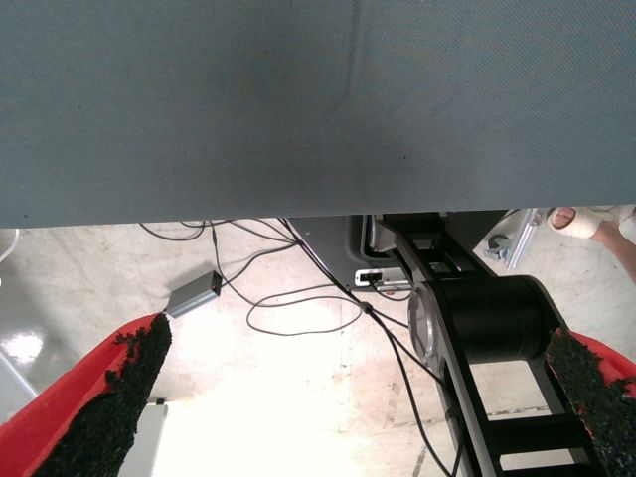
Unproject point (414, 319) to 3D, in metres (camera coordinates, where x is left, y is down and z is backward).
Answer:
(-0.140, 0.117, -0.602)

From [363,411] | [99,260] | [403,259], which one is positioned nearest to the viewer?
[403,259]

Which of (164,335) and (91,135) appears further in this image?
(91,135)

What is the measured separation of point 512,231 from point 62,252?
1.57 metres

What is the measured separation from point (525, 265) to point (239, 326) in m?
1.17

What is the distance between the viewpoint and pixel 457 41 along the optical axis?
17.3cm

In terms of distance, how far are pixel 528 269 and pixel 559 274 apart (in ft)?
0.53

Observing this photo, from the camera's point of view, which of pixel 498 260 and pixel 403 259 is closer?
pixel 403 259

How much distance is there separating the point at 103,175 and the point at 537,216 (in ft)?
4.32

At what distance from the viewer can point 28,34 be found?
15.5 cm

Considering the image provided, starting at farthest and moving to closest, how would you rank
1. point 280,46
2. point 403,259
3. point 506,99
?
point 403,259, point 506,99, point 280,46

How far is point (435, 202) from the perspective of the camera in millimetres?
228

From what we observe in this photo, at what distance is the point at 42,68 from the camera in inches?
6.43

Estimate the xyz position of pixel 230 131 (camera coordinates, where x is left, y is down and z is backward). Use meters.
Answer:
(0.046, -0.055, -0.189)

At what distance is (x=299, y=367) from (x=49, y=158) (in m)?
1.73

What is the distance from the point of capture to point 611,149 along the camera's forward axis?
0.22 metres

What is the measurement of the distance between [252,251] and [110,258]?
50.6cm

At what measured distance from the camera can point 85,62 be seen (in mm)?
163

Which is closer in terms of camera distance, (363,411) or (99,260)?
(99,260)

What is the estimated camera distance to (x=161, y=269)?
1414mm

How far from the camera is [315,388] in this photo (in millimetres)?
1930

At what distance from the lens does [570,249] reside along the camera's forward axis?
1480 millimetres

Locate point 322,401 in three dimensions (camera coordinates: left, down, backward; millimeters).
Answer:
(11, 823, -2018)
